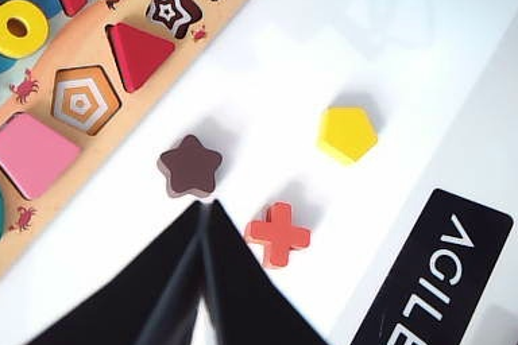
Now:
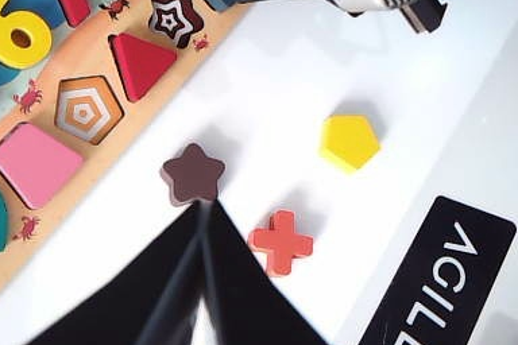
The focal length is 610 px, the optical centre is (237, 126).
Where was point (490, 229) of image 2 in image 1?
[487, 222]
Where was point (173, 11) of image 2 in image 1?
[171, 1]
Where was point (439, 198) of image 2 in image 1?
[436, 191]
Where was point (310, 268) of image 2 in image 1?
[308, 260]
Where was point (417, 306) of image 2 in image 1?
[413, 298]
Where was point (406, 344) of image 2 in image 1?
[402, 336]
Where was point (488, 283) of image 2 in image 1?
[485, 276]
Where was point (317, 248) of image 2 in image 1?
[314, 240]
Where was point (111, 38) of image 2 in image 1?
[108, 28]
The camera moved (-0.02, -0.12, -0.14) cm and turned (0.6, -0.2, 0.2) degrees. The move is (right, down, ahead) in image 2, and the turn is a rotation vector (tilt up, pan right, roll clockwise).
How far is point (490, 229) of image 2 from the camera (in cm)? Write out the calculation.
Match in image 1: (487, 222)
Lens distortion: small
With the camera's turn undone = (487, 222) rotated by (-0.6, 0.2, -0.2) degrees = (490, 228)
Parallax in y = 228 − 229 = -1 px, too small to triangulate
Estimated depth ≈ 44.5 cm
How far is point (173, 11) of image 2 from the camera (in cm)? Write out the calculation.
Match in image 1: (171, 1)
Lens distortion: small
With the camera's turn undone = (171, 1) rotated by (-0.6, 0.2, -0.2) degrees = (173, 8)
Parallax in y = 8 − 11 = -3 px, too small to triangulate
Estimated depth ≈ 35.9 cm
